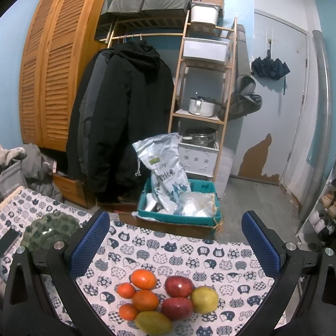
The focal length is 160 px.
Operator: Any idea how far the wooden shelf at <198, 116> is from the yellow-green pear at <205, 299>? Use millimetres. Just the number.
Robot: 798
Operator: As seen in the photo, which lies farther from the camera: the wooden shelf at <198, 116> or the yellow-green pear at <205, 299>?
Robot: wooden shelf
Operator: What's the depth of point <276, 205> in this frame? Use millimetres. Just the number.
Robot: 1290
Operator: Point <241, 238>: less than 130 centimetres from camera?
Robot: Yes.
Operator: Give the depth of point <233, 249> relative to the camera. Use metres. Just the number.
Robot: 0.445
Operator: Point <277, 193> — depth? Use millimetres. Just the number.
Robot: 1482
